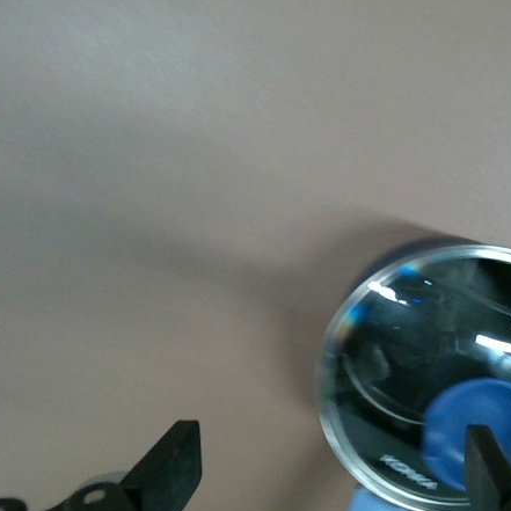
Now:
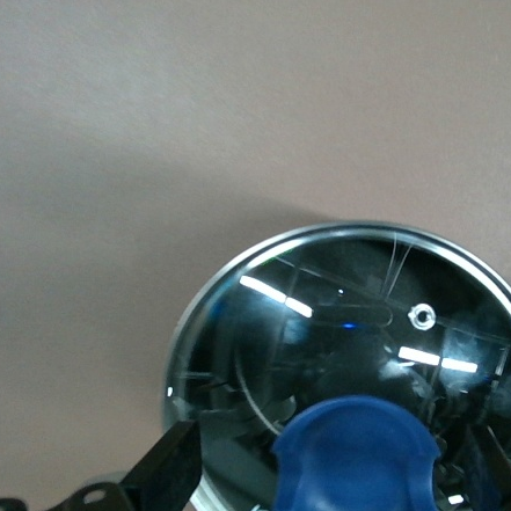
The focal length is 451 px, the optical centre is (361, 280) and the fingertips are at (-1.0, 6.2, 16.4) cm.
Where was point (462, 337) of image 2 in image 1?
out of view
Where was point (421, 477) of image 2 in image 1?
out of view
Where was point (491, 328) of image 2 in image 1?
out of view
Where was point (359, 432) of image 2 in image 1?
[488, 404]
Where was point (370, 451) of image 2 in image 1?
[493, 417]
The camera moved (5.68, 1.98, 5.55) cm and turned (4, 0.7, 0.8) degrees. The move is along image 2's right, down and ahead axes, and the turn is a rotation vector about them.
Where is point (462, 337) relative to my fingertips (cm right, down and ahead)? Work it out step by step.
Same point in image 1: out of view, so can't triangulate
Estimated depth ≈ 19.2 cm
Right of the camera = (x - centre x) * depth / focal length = (462 - 361) * 19.2 / 451 = 4.3 cm
Down from the camera = (y - centre y) * depth / focal length = (337 - 280) * 19.2 / 451 = 2.4 cm
From the fingertips = (right, down, depth) - fingertips = (4.3, 2.4, 19.2) - (-1.0, 6.2, 16.4) = (5.3, -3.8, 2.8) cm
Between the fingers? no
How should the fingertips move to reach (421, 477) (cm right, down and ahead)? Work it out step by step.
Same point in image 1: out of view, so can't triangulate
Estimated depth ≈ 14.9 cm
Right of the camera = (x - centre x) * depth / focal length = (421 - 361) * 14.9 / 451 = 2.0 cm
Down from the camera = (y - centre y) * depth / focal length = (477 - 280) * 14.9 / 451 = 6.5 cm
From the fingertips = (right, down, depth) - fingertips = (2.0, 6.5, 14.9) - (-1.0, 6.2, 16.4) = (3.0, 0.3, -1.5) cm
Between the fingers? maybe
